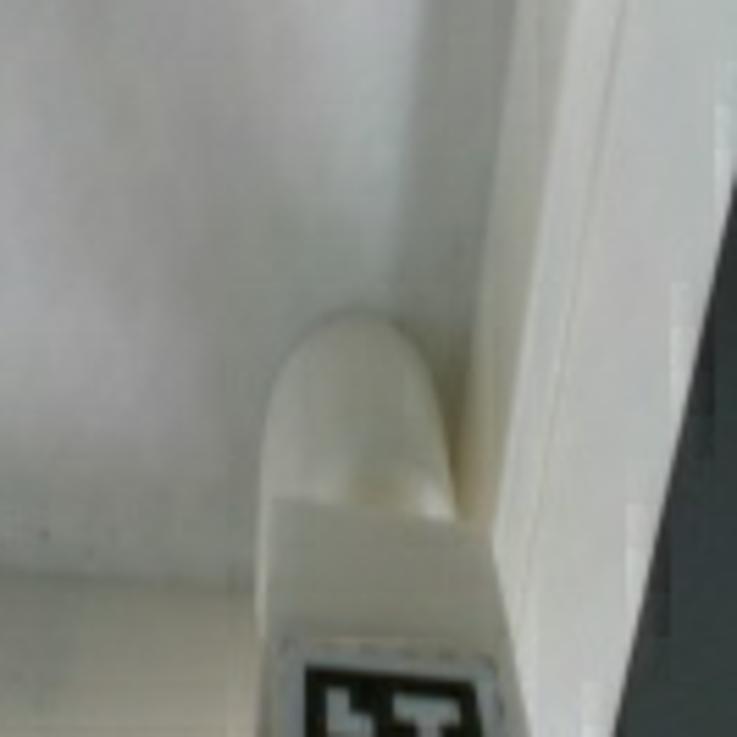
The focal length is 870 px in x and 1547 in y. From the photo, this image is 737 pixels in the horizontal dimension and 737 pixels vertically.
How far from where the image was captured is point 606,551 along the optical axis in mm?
153

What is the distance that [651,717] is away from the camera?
0.706ft

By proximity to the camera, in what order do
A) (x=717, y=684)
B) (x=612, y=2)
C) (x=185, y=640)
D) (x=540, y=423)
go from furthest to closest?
1. (x=717, y=684)
2. (x=185, y=640)
3. (x=540, y=423)
4. (x=612, y=2)

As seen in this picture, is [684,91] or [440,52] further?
[440,52]

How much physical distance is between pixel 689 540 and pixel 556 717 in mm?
49

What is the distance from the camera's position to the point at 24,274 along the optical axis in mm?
142

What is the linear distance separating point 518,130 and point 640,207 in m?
0.022

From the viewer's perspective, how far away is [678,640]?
0.206 m

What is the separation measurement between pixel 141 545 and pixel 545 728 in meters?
0.080

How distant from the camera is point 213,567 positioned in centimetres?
17.2

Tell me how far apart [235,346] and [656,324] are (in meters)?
0.073

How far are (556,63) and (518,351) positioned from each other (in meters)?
0.028

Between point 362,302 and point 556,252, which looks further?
point 362,302

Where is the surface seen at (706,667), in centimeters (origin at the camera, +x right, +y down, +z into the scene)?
(8.3, 4.1, 21.0)

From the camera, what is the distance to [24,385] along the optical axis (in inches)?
5.90

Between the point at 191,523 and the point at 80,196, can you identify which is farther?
the point at 191,523

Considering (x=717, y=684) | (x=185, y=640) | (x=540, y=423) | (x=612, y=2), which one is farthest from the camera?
(x=717, y=684)

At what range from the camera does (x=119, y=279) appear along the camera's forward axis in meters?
0.146

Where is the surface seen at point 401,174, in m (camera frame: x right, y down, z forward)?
(0.006, -0.019, 0.152)

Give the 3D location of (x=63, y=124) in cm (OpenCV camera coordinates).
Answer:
(-4.8, -2.2, 14.3)

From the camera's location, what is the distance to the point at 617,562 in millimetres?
154

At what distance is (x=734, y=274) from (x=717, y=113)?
0.052m

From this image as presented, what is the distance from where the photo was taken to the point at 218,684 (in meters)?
0.161
